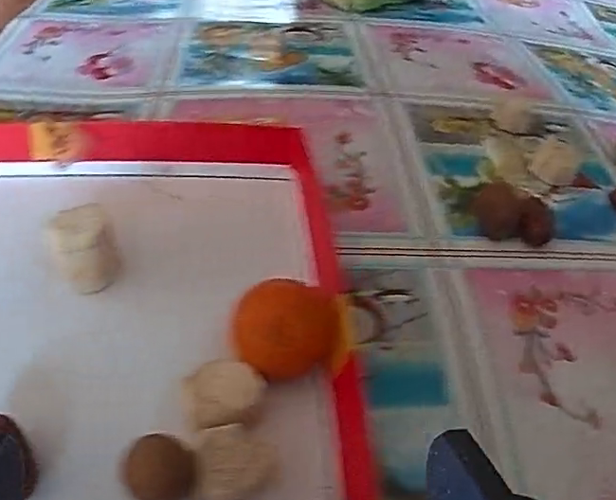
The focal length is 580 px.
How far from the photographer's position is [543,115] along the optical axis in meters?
0.37

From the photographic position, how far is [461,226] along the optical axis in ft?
0.89

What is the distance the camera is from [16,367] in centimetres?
18.1

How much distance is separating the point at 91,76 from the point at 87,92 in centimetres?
2.4

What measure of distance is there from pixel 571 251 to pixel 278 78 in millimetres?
216

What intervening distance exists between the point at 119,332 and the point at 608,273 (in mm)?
222

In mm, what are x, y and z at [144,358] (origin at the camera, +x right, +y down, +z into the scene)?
(-56, 37, 192)

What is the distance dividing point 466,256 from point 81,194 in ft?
0.59

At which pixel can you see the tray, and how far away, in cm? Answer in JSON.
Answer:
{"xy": [329, 267], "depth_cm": 20.9}

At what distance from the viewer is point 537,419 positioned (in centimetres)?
19.3

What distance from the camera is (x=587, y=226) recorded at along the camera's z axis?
28.2cm

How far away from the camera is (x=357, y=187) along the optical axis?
0.29 meters

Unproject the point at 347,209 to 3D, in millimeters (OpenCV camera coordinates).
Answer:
(19, -19, 275)

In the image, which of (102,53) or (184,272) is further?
(102,53)

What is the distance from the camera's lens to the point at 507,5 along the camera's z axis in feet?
1.80

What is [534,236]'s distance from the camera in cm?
25.8

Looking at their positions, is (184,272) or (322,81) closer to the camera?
(184,272)

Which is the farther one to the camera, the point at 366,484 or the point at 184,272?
the point at 184,272
